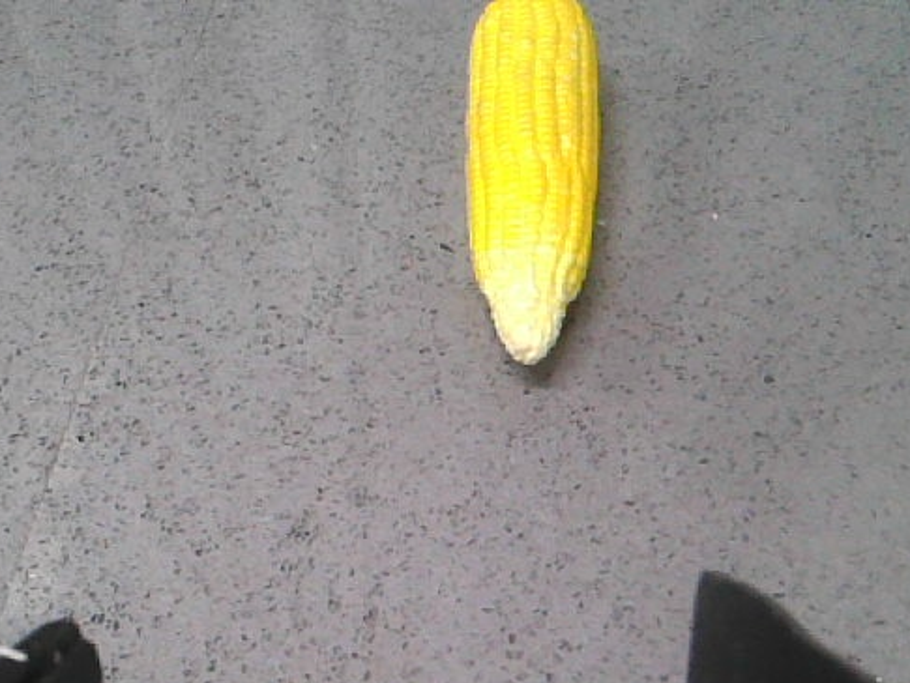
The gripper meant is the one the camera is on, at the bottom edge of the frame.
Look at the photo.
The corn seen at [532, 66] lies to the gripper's right.
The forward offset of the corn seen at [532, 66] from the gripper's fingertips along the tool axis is 27.8 centimeters.
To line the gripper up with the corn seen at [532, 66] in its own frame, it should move 5.1 centimeters right and 7.6 centimeters up.
